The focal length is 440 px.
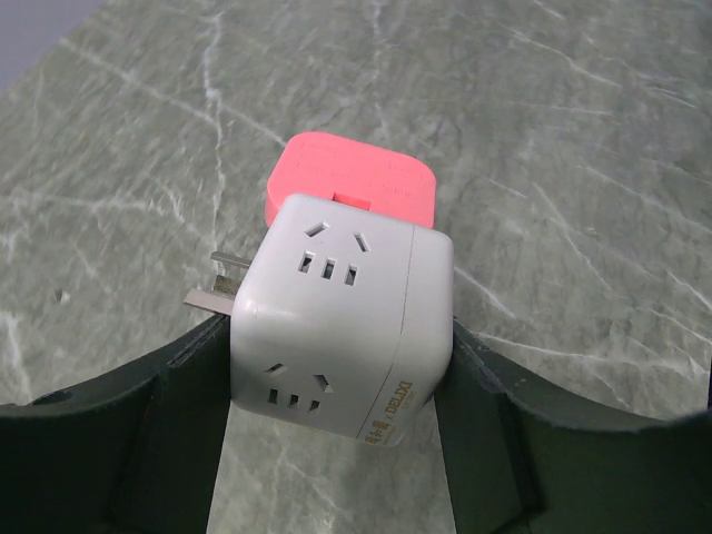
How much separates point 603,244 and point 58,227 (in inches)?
16.71

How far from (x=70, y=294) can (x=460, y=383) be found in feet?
1.082

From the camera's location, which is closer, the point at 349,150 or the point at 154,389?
the point at 154,389

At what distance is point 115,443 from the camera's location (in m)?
0.070

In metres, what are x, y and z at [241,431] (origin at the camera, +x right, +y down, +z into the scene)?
(-0.067, 0.096, 0.257)

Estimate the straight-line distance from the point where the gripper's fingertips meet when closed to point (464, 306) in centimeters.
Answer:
14.6

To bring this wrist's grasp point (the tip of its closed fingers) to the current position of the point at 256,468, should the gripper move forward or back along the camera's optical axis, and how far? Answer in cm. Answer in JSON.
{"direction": "forward", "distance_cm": 9.6}

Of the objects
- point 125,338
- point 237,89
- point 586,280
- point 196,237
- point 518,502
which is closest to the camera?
point 518,502

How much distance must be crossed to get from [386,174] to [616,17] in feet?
1.189

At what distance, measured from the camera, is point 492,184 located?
0.319 m

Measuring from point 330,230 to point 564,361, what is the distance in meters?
0.186

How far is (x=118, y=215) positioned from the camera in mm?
364

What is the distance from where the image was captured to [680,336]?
0.801 feet

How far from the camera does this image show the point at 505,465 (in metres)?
0.074

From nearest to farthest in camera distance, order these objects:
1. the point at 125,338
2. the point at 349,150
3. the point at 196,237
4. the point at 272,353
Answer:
the point at 272,353
the point at 349,150
the point at 125,338
the point at 196,237

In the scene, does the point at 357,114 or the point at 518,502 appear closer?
the point at 518,502

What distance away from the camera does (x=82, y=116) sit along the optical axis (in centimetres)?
44.5

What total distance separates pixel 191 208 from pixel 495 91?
272mm

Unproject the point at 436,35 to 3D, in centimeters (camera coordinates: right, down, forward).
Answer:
(8.0, -22.8, 42.0)

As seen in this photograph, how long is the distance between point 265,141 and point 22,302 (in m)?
0.230

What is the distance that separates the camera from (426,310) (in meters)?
0.115

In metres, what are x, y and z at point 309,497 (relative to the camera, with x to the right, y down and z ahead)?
(-0.024, 0.123, 0.233)

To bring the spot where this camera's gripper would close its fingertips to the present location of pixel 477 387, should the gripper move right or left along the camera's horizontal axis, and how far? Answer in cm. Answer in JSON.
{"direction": "right", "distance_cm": 3.2}

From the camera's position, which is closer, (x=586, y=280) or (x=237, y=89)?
(x=586, y=280)

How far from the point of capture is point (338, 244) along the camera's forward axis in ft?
0.407

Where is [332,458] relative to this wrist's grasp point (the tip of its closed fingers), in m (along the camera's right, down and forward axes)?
(-0.007, 0.088, 0.092)

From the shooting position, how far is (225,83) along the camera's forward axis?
1.420 feet
